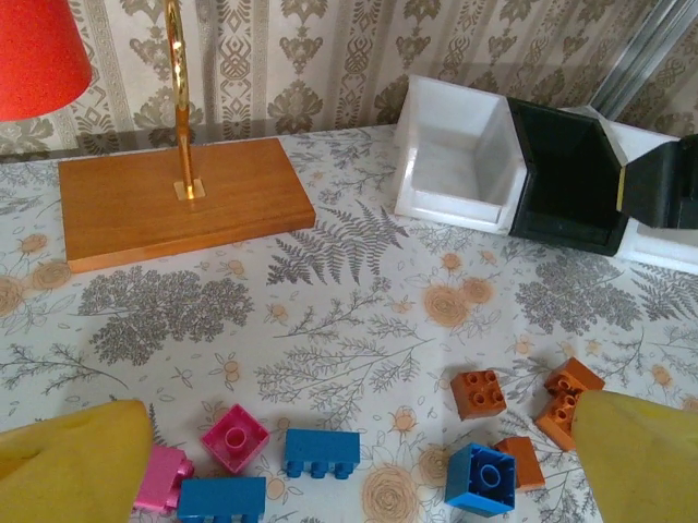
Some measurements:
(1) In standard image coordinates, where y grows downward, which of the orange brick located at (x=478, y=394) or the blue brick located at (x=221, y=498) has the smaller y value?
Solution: The orange brick
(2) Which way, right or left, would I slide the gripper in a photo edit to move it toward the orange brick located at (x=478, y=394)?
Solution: Right
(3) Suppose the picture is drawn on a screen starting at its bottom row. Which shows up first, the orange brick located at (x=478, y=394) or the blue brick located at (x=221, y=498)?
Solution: The blue brick
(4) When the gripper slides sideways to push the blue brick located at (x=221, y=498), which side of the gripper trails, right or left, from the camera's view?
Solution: Right
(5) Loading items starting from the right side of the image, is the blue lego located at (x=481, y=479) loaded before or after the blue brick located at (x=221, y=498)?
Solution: Before
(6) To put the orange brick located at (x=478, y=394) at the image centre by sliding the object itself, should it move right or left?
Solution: Left
